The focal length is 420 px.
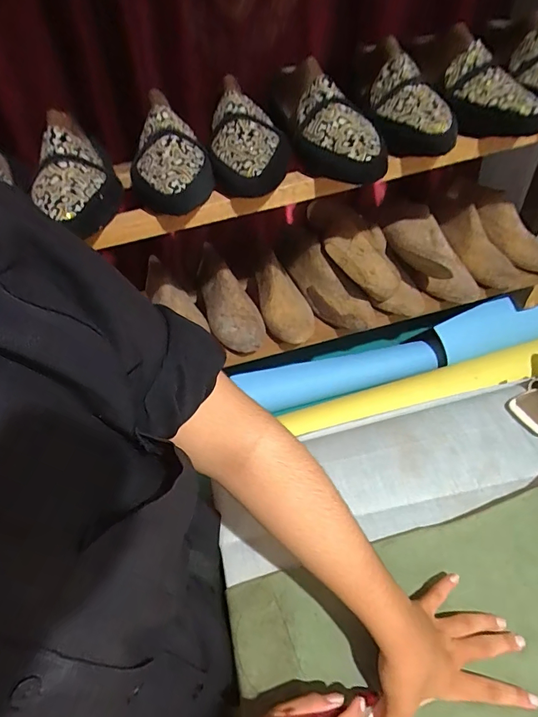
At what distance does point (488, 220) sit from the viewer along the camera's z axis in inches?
29.10

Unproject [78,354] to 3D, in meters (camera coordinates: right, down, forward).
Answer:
(-0.087, -0.002, 0.192)

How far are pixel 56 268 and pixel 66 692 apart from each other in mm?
189

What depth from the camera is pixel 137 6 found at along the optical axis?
21.74 inches

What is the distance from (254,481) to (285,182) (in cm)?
31.3

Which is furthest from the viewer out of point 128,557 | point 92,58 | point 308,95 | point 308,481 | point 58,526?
point 92,58

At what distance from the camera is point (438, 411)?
58.5cm

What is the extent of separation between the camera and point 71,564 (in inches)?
7.25

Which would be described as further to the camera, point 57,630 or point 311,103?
point 311,103

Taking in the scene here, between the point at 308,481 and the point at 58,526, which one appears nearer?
the point at 58,526

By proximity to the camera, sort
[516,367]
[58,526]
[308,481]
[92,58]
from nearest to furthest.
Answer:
[58,526] → [308,481] → [92,58] → [516,367]

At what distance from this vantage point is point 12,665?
16.8 cm

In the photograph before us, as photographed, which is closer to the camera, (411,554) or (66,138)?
(66,138)

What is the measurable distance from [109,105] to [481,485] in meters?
0.76

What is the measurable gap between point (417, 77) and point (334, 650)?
1.919 ft

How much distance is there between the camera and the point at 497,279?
646 millimetres

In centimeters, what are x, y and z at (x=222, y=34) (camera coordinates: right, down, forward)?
(-6.4, -44.1, 57.1)

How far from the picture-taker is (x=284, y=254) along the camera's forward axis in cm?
70.1

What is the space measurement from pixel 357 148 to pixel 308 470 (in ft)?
0.97

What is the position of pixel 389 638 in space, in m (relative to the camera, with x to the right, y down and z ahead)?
(0.096, 0.223, 0.335)

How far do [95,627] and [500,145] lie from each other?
1.870 feet

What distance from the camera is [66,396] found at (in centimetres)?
20.5

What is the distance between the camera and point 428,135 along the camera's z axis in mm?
415
